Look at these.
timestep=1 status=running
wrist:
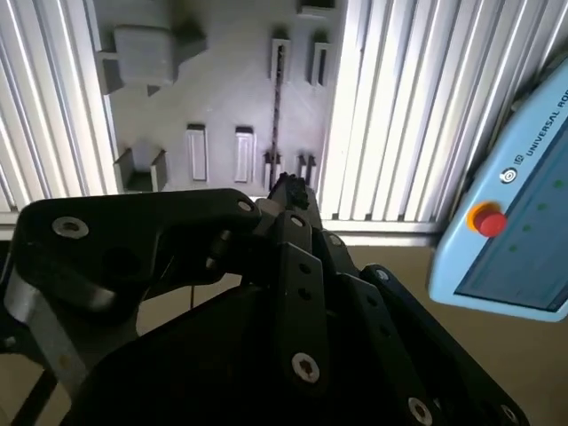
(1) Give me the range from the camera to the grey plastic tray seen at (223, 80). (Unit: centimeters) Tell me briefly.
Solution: Around 32.3 centimeters.
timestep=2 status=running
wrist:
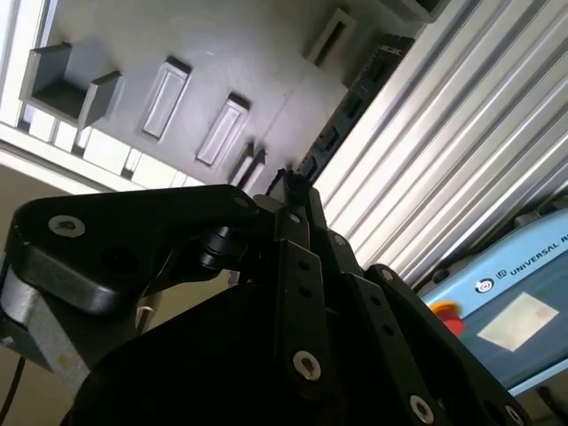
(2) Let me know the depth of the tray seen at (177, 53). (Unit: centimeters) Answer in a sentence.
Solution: The camera is 23.6 centimeters from the tray seen at (177, 53).
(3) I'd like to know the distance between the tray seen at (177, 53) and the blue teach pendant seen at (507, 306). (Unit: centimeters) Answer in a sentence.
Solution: I'd say 37.1 centimeters.
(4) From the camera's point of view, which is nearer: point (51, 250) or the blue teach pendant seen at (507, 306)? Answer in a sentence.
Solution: That would be point (51, 250).
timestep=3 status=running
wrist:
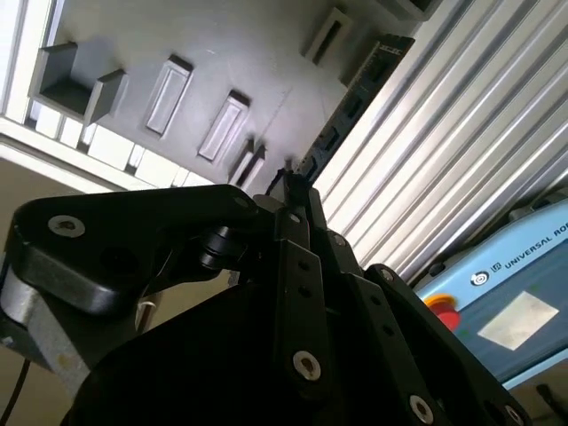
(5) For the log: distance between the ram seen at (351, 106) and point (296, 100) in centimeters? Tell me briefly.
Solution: Best guess: 12.3 centimeters.
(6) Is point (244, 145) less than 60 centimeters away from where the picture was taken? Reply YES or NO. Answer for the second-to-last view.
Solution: YES
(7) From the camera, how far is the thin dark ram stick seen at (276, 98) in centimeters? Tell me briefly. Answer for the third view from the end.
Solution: 33.4 centimeters, roughly.
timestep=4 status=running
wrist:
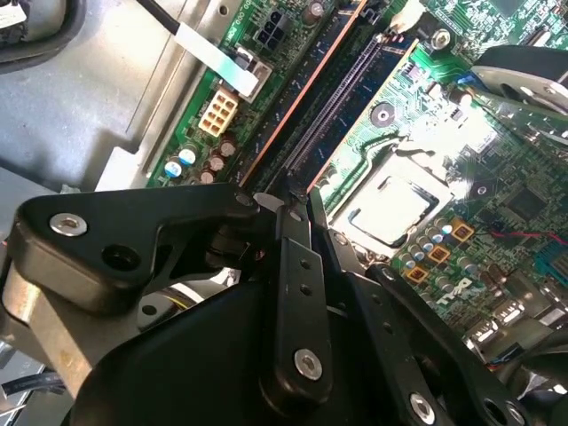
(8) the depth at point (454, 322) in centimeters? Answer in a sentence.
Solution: That's 25.0 centimeters.
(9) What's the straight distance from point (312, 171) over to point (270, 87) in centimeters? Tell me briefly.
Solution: ~4.3 centimeters
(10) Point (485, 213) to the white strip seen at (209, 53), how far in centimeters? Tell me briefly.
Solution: ~17.3 centimeters
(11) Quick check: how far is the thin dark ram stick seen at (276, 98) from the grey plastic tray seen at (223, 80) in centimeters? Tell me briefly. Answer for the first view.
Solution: approx 5.2 centimeters
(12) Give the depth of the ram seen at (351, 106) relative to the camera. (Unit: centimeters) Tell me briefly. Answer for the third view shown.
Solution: About 15.1 centimeters.
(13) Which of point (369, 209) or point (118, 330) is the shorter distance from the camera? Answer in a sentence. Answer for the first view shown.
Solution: It's point (118, 330).
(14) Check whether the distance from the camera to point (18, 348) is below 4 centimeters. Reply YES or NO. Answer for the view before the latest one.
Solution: NO
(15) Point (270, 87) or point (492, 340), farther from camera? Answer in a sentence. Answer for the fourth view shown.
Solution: Point (492, 340) is more distant.
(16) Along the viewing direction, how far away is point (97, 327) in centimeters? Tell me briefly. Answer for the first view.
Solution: 6.5 centimeters, roughly.
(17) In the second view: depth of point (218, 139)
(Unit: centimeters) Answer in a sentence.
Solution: I'd estimate 26.1 centimeters.
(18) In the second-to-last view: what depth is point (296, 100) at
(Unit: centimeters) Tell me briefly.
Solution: Looks like 26.6 centimeters.
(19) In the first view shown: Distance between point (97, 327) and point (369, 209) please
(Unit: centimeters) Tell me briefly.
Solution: About 37.3 centimeters apart.
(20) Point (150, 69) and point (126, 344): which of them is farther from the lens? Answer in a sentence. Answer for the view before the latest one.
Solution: Point (150, 69) is more distant.
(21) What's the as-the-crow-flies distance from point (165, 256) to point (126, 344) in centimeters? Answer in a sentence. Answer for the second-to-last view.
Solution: That's roughly 3.2 centimeters.
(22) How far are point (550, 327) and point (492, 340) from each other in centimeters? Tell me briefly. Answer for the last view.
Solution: Straight line: 6.4 centimeters.
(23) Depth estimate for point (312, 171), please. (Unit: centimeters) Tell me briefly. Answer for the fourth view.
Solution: Maybe 15.4 centimeters.
